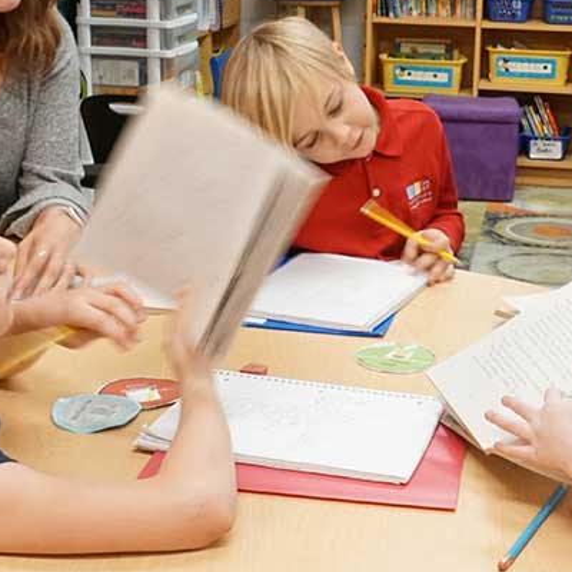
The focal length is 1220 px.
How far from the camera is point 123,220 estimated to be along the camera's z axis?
3.55 feet

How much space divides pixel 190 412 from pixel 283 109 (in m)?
0.82

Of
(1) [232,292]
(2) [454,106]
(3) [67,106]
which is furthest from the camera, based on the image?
(2) [454,106]

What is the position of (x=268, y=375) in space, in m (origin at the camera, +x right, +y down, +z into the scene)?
(-0.02, 0.10, 1.44)

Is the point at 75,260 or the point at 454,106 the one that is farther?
the point at 454,106

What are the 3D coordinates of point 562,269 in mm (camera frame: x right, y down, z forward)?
(965, -59, 4260)

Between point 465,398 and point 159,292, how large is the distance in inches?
14.6

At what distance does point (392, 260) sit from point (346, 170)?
0.19m

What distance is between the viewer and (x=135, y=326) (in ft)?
4.23

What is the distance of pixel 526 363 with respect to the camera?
51.6 inches

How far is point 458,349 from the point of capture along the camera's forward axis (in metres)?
1.55

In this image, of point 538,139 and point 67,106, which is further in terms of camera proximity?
point 538,139

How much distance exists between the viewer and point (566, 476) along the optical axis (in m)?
1.11

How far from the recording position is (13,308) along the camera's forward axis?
52.5 inches

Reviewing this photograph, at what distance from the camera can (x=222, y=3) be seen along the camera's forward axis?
17.7ft

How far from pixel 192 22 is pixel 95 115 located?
4.36ft

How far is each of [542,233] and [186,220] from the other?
386cm

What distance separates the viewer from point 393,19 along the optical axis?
5.46 metres

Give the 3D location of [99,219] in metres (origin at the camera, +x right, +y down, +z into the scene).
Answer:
(-0.17, -0.06, 1.10)

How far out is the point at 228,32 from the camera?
5.75 meters

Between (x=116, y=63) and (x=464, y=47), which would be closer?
(x=116, y=63)

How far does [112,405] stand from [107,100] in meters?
2.00

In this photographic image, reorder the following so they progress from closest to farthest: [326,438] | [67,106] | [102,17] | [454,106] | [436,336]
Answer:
[326,438], [436,336], [67,106], [102,17], [454,106]
